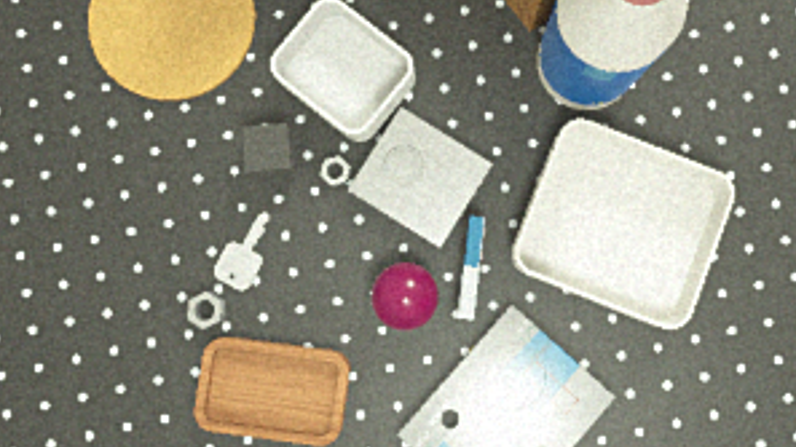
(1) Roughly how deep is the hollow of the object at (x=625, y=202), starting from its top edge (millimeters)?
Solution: about 34 mm
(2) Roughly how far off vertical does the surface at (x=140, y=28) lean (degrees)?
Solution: about 90°
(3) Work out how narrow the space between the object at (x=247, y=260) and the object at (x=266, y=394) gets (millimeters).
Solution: about 29 mm
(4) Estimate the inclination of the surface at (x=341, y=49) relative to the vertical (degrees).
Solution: about 90°
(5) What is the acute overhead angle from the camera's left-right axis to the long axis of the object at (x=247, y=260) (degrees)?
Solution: about 62°
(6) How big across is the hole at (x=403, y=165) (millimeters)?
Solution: about 25 mm
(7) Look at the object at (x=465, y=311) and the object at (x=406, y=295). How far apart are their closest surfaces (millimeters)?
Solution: about 13 mm
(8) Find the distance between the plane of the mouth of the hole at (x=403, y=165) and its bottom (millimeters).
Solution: about 4 mm
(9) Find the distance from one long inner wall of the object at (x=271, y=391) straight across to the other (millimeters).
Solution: about 43 mm
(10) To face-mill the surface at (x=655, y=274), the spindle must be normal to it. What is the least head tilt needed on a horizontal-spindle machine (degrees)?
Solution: about 90°
